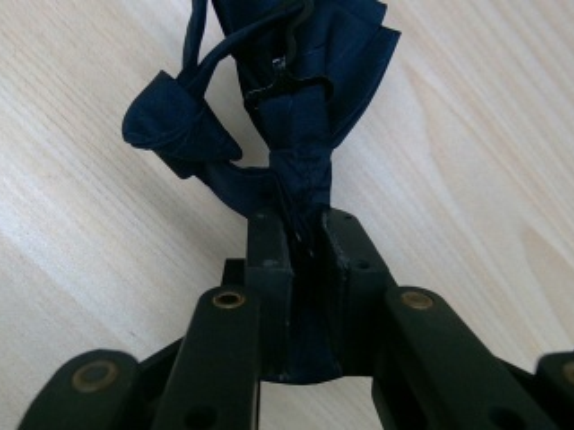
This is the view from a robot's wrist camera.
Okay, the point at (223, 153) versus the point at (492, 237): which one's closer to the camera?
The point at (223, 153).

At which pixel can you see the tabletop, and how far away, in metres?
(11, 180), 0.124 meters

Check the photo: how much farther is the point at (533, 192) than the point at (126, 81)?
0.046 meters.

